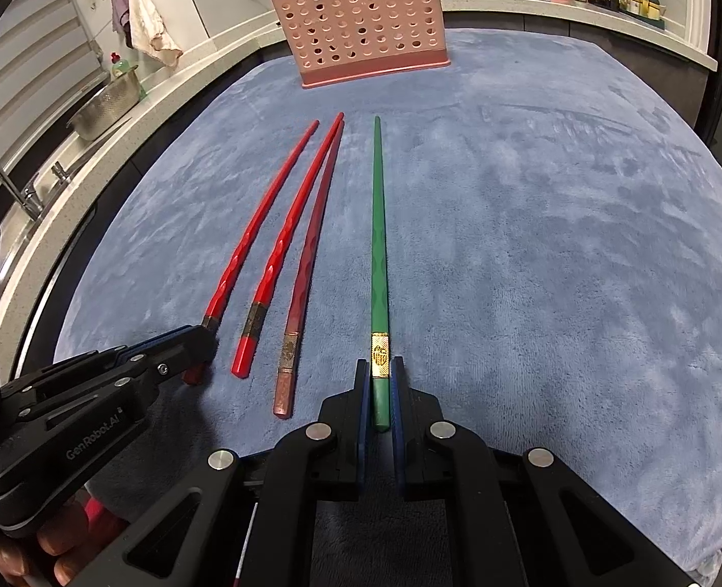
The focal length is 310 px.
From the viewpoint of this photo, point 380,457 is 11cm away.
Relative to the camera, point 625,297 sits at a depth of 11cm.
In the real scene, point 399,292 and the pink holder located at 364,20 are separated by 31cm, point to point.
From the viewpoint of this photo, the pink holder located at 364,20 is 25cm away.
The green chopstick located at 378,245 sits 16cm from the camera.
